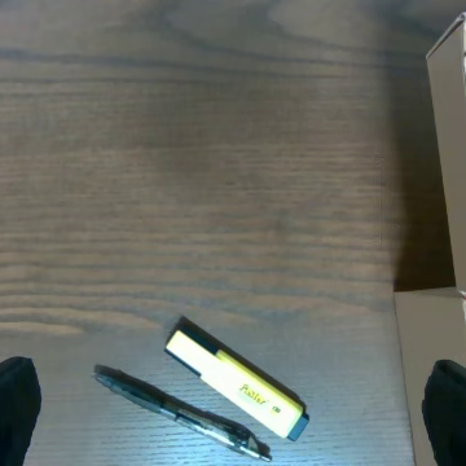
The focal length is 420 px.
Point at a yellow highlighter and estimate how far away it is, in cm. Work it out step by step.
Location: (264, 401)
Endpoints: (172, 334), (302, 429)
Size in the image = √((302 − 172)² + (429 − 334)²) = 161 px
Physical size ≈ 11.5 cm
Distance = focal length × physical size / size in the image = 420 × 11.5 / 161 = 30.0 cm
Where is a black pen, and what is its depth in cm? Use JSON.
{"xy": [220, 429], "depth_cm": 30.8}
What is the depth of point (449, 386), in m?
0.09
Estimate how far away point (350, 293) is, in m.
0.33
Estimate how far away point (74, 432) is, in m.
0.31
